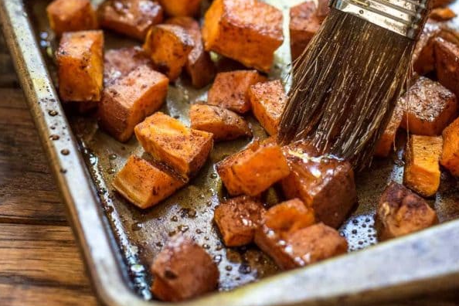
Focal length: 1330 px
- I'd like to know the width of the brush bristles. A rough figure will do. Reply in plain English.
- My estimate is 0.03 m.
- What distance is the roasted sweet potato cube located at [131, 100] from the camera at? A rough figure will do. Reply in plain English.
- Roughly 0.38 m from the viewpoint.
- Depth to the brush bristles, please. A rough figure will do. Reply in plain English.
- Its depth is about 0.36 m.
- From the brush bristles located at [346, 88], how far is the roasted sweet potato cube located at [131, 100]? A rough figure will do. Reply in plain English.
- 0.06 m or so.
